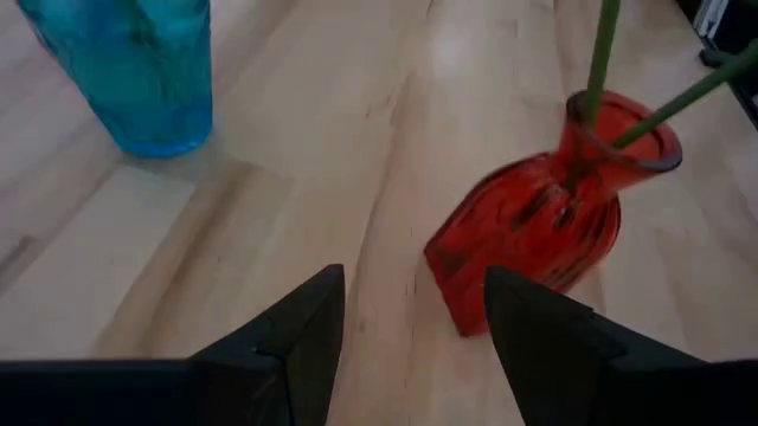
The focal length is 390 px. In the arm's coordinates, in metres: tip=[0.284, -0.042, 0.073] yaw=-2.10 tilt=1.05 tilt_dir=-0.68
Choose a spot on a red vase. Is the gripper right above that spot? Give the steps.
Red vase: pixel (545, 225)
Going straight down, the gripper lands at: (364, 366)
Error right in the picture ≈ 0.048 m
Error up in the picture ≈ 0.027 m
Picture right, in the arm's axes = (cos(yaw), sin(yaw)) = (cos(-2.10), sin(-2.10)) = (-0.505, -0.863)
Picture up, in the arm's axes = (-sin(yaw), cos(yaw)) = (0.863, -0.505)
Move = error right × picture right + error up × picture up = 0.048 × (-0.505, -0.863) + 0.027 × (0.863, -0.505) = (-0.001, -0.055) m
Goal = tip + move = (0.284, -0.042) + (-0.001, -0.055) = (0.283, -0.097) m
Distance to move = √((-0.001)² + (-0.055)²) = 0.055 m
Lined up (within 0.02 m)? 0.055 ≥ 0.02, so no
